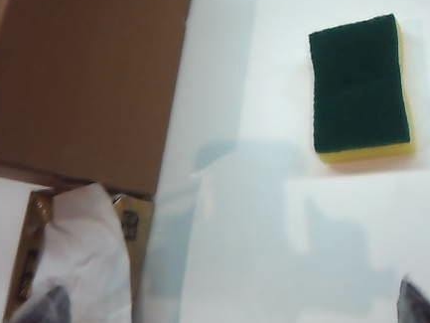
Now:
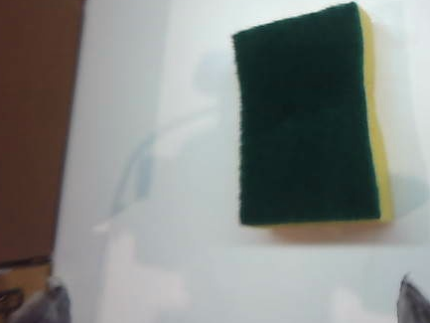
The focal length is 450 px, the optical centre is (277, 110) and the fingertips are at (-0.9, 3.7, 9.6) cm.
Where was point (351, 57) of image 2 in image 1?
[390, 47]
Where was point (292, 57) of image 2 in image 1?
[350, 47]
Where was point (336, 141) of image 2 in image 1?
[380, 98]
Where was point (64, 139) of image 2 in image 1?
[168, 112]
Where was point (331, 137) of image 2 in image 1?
[377, 96]
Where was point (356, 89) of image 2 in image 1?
[394, 67]
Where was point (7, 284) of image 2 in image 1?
[131, 207]
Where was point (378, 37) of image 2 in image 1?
[405, 40]
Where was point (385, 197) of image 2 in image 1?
[412, 132]
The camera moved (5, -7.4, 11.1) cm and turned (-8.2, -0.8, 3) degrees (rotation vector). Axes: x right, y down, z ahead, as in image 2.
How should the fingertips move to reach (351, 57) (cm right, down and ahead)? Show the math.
Same point in image 1: (390, 47)
Lens distortion: small
With the camera's turn undone = (390, 47) rotated by (8.2, 0.8, -3) degrees = (395, -27)
Parallax in y = -27 - 57 = -84 px
Pixels from centre = -27 - 110 = -137 px
Depth = (focal length * move down - pixels from centre * move ahead) / parallax = (450 * (-7.4) - (-137) * 11.1) / (-84) = (-3330 - (-1520.7)) / (-84) = -1809.3 / (-84) = 21.5 cm
Right of the camera = (x - centre x) * depth / focal length = (351 - 277) * 21.5 / 450 = 3.5 cm
Down from the camera = (y - centre y) * depth / focal length = (57 - 110) * 21.5 / 450 = -2.5 cm
From the fingertips = (right, down, depth) - fingertips = (3.5, -2.5, 21.5) - (-0.9, 3.7, 9.6) = (4.4, -6.2, 11.9) cm
Is that point where the fingertips would close? no
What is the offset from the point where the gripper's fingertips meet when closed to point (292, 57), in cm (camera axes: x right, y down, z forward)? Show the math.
Same point in image 1: (350, 47)
Lens distortion: small
With the camera's turn undone = (350, 47) rotated by (8.2, 0.8, -3) degrees = (354, -25)
Parallax in y = -25 - 57 = -82 px
Pixels from centre = -25 - 110 = -135 px
Depth = (focal length * move down - pixels from centre * move ahead) / parallax = (450 * (-7.4) - (-135) * 11.1) / (-82) = (-3330 - (-1498.5)) / (-82) = -1831.5 / (-82) = 22.3 cm
Right of the camera = (x - centre x) * depth / focal length = (292 - 277) * 22.3 / 450 = 0.7 cm
Down from the camera = (y - centre y) * depth / focal length = (57 - 110) * 22.3 / 450 = -2.6 cm
From the fingertips = (right, down, depth) - fingertips = (0.7, -2.6, 22.3) - (-0.9, 3.7, 9.6) = (1.6, -6.3, 12.7) cm
Is that point where the fingertips would close? no
